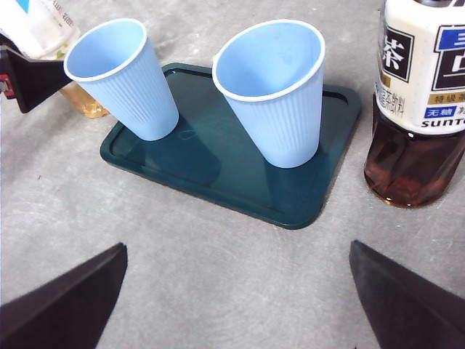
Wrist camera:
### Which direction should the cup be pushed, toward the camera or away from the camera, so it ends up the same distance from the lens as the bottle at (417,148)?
toward the camera

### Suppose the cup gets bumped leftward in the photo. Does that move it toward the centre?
no

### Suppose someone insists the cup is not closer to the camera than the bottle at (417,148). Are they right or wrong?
right

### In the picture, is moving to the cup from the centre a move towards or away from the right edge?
away from

